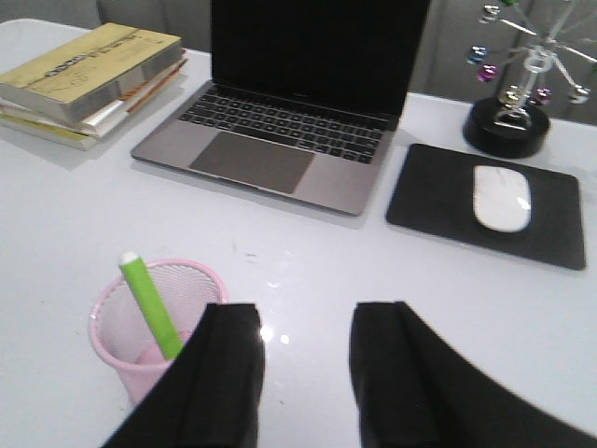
pixel (x=549, y=214) camera distance (inches) = 20.7
pixel (x=258, y=367) depth estimate (inches) = 3.7
pixel (x=173, y=47) depth value (inches) = 26.6
pixel (x=549, y=214) distance from pixel (x=173, y=47) (inches) = 21.6
pixel (x=349, y=49) range from camera (inches) = 24.3
pixel (x=167, y=119) z-depth (inches) = 25.1
